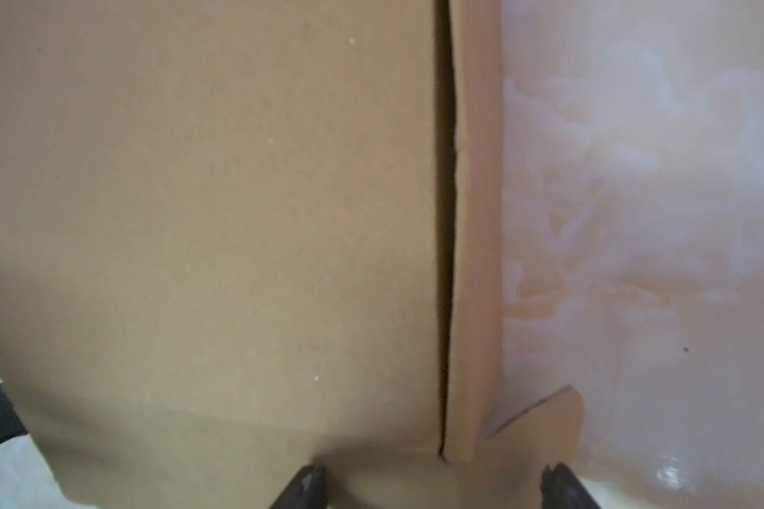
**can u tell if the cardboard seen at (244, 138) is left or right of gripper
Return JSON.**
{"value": "left"}

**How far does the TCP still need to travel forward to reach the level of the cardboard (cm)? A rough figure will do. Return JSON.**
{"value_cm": 3}

